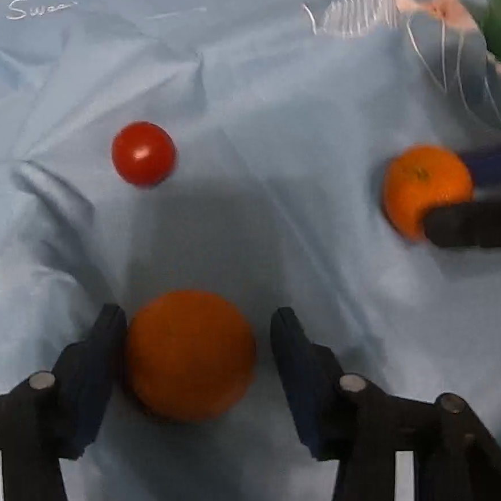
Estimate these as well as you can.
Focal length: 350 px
Let's figure out how wide the red tomato at column 143, row 153 is. (Unit: m)
0.032m.

Compute the depth of the red tomato at column 143, row 153 in camera coordinates. (Unit: m)
0.158m.

I'd like the distance from the camera to the light blue flowered cloth at column 260, row 71. (Unit: m)
0.186m.

